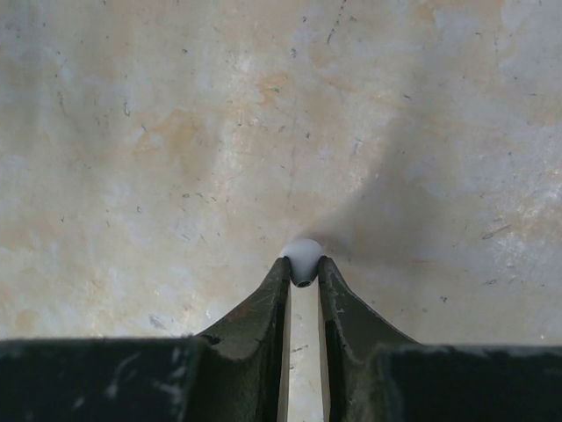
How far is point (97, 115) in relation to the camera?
0.610 ft

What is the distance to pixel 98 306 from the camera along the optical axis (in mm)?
217

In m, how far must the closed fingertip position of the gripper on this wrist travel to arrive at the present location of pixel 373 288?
0.029

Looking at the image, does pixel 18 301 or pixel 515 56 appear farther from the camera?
pixel 18 301

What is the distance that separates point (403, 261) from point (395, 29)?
0.274 feet

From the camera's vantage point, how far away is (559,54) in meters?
0.108

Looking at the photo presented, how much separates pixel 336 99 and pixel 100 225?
0.137 m

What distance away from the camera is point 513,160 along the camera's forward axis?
0.394ft

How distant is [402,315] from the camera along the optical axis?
0.148 metres

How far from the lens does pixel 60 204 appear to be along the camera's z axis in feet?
0.687

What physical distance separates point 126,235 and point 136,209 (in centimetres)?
1.6

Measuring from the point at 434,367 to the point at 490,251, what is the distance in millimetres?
115

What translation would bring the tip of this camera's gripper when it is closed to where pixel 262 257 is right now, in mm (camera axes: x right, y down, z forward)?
(-18, -1, 19)

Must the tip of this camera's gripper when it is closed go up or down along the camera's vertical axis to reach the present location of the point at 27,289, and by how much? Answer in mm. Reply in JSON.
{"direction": "down", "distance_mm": 25}

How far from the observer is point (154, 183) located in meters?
0.182

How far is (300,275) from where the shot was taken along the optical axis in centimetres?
14.9

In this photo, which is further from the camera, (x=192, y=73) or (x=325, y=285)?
(x=192, y=73)

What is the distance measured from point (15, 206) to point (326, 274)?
0.192 metres

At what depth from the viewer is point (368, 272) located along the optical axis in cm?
15.0

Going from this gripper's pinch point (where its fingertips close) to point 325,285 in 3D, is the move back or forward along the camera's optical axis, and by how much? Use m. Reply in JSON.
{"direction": "back", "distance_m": 0.034}

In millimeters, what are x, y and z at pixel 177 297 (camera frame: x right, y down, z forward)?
(-50, 43, 193)

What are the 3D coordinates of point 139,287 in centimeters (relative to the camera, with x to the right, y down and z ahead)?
(-7.2, 3.9, 20.1)

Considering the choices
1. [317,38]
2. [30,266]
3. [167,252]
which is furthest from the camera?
[30,266]

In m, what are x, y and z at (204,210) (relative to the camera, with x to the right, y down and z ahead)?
(-0.034, 0.000, 0.174)

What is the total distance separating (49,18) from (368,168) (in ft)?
0.530

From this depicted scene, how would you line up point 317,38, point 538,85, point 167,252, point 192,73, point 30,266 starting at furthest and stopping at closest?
point 30,266
point 167,252
point 192,73
point 317,38
point 538,85

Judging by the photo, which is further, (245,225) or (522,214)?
(245,225)
